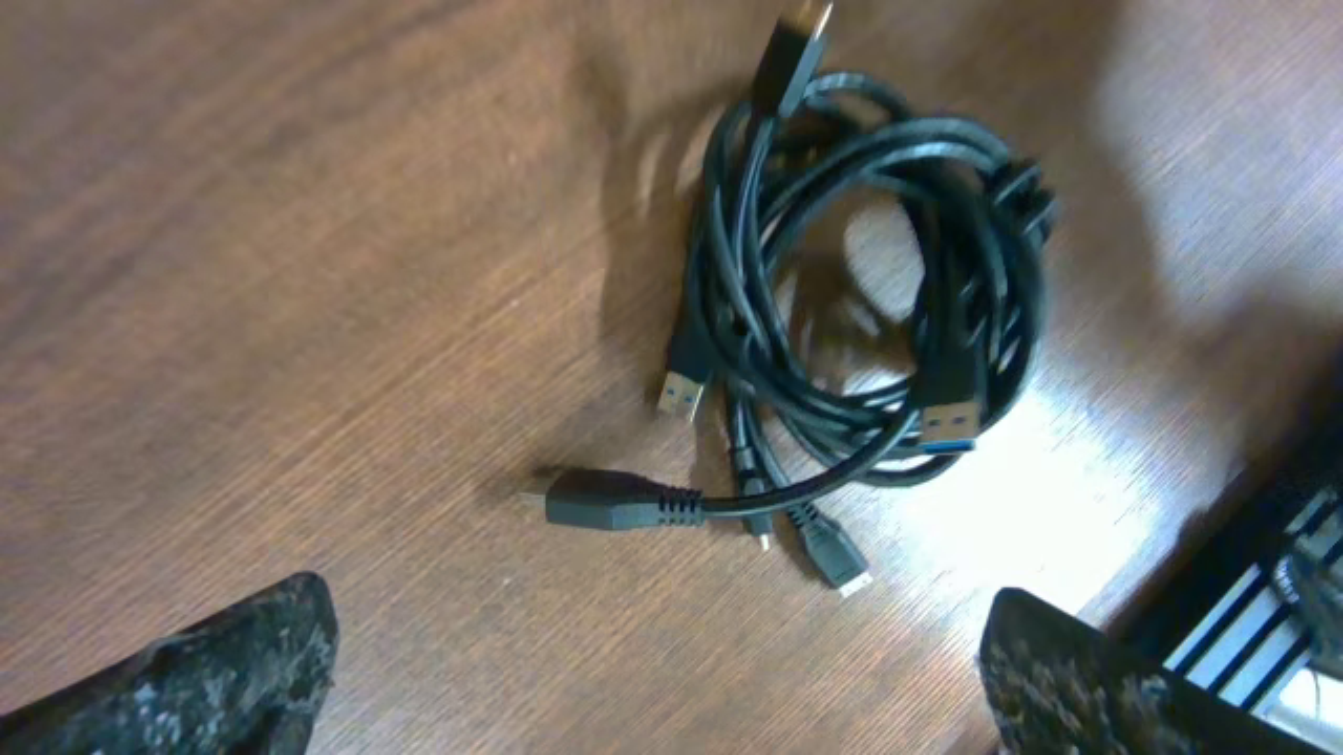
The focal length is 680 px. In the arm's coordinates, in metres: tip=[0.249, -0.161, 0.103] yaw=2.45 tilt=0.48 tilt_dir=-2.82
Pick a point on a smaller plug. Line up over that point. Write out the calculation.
Smaller plug: pixel (594, 500)
Spot straight below the gripper: (572, 477)
Offset right in the picture ≈ 0.005 m
Offset up in the picture ≈ -0.005 m
Picture right, in the arm's axes = (cos(yaw), sin(yaw)) = (cos(2.45), sin(2.45)) = (-0.770, 0.638)
Picture up, in the arm's axes = (-sin(yaw), cos(yaw)) = (-0.638, -0.770)
Move = offset right · picture right + offset up · picture up = 0.005 · (-0.770, 0.638) + (-0.005) · (-0.638, -0.770) = (-0.001, 0.007) m
Goal = tip + move = (0.249, -0.161) + (-0.001, 0.007) = (0.248, -0.154) m
Distance to move = √((-0.001)² + 0.007²) = 0.007 m
Lined up before moving (within 0.02 m)? 0.007 < 0.02, so yes
